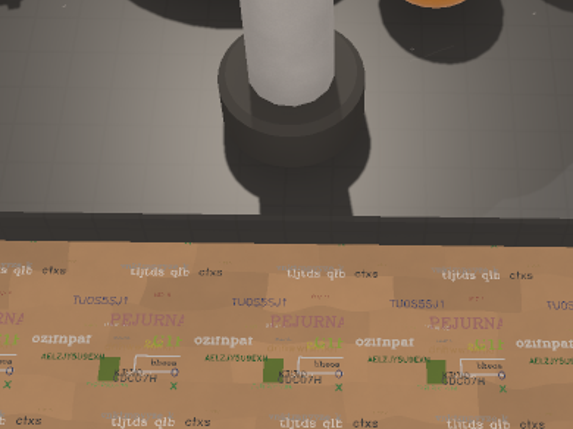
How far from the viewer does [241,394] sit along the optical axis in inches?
52.83

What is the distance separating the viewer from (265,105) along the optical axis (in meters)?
0.55

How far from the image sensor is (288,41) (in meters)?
0.51

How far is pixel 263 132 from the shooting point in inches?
21.69
